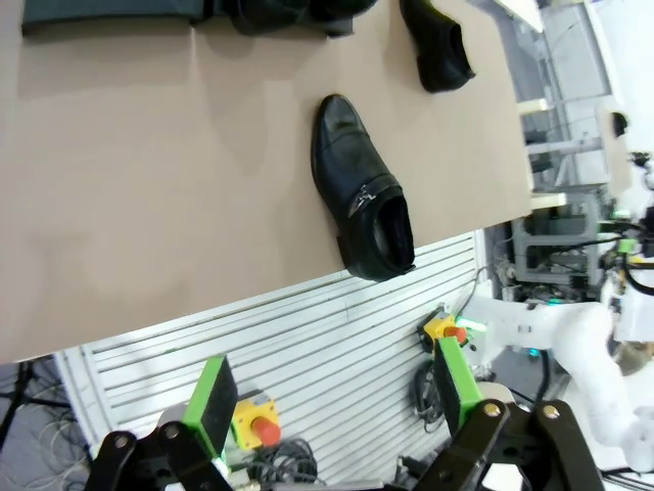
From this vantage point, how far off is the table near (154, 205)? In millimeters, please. 388
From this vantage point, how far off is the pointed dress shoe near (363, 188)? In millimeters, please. 481
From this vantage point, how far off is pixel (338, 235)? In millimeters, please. 533
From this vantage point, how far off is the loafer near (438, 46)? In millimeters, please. 595
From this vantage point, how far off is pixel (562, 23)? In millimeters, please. 2941
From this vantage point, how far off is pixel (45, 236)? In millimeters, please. 313
